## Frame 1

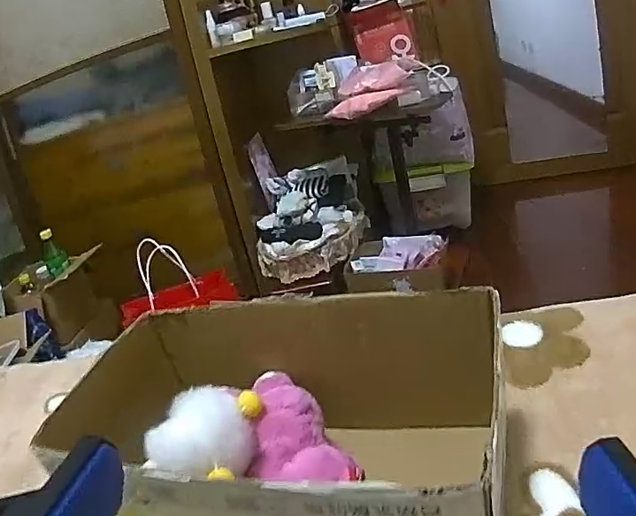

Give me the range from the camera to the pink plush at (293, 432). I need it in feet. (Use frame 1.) 1.0 feet.
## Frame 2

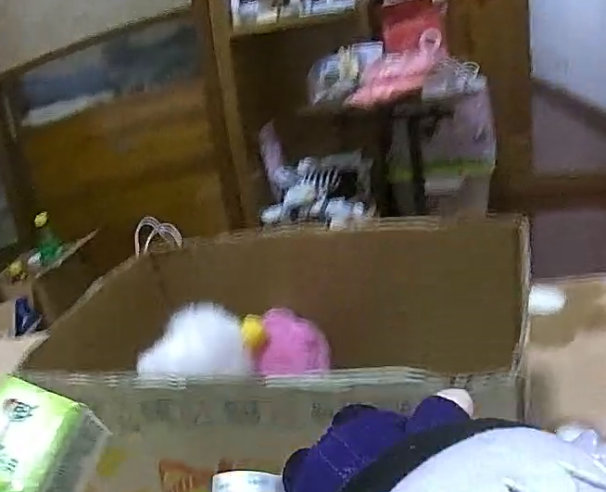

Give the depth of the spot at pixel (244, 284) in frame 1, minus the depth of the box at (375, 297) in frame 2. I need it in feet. 3.8 feet.
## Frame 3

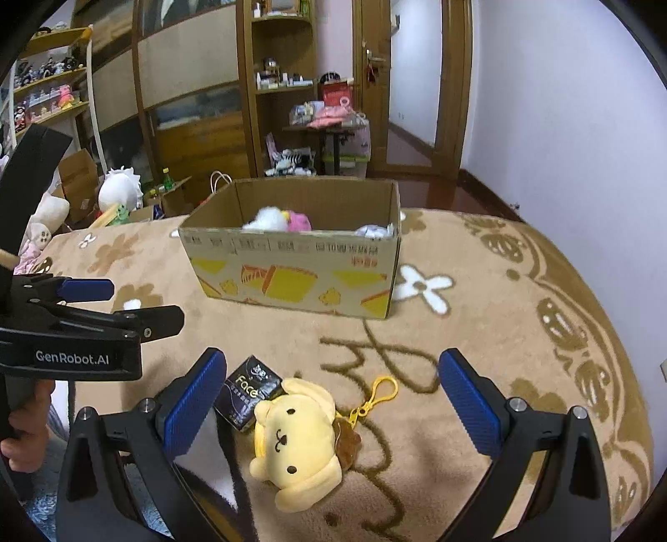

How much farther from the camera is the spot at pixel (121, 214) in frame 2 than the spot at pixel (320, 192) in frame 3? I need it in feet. 4.0 feet.
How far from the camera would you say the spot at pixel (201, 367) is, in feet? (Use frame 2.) 0.8 feet.
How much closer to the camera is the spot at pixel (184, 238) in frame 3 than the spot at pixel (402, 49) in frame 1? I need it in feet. 4.4 feet.
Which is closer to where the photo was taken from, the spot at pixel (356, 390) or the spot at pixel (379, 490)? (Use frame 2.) The spot at pixel (379, 490).
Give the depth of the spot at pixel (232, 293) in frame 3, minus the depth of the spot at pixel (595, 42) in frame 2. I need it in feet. -4.6 feet.
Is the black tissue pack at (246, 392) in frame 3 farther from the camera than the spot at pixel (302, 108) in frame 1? No.
